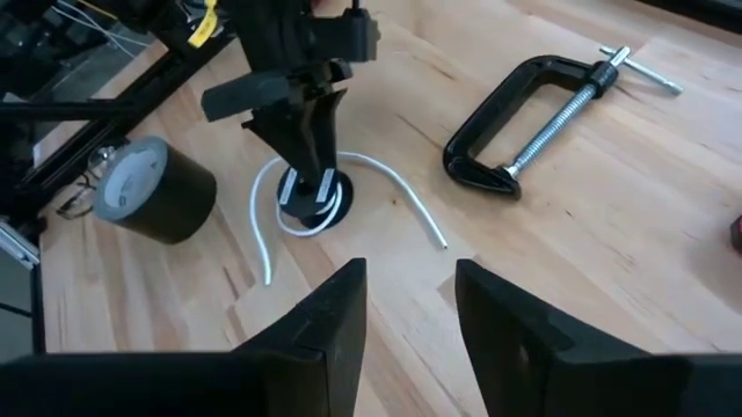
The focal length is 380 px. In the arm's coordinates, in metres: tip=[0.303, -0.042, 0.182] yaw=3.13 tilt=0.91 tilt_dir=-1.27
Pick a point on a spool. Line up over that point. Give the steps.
Spool: pixel (155, 196)
Spot straight below the gripper: (494, 353)
Offset right in the picture ≈ -0.307 m
Offset up in the picture ≈ 0.157 m
Picture right, in the arm's axes = (cos(yaw), sin(yaw)) = (cos(3.13), sin(3.13)) = (-1.000, 0.012)
Picture up, in the arm's axes = (-sin(yaw), cos(yaw)) = (-0.012, -1.000)
Move = offset right · picture right + offset up · picture up = -0.307 · (-1.000, 0.012) + 0.157 · (-0.012, -1.000) = (0.305, -0.161) m
New position = tip + move = (0.303, -0.042) + (0.305, -0.161) = (0.608, -0.203) m
Length of the move = √(0.305² + (-0.161)²) = 0.345 m
Lined up before moving (within 0.02 m)? 0.345 ≥ 0.02, so no
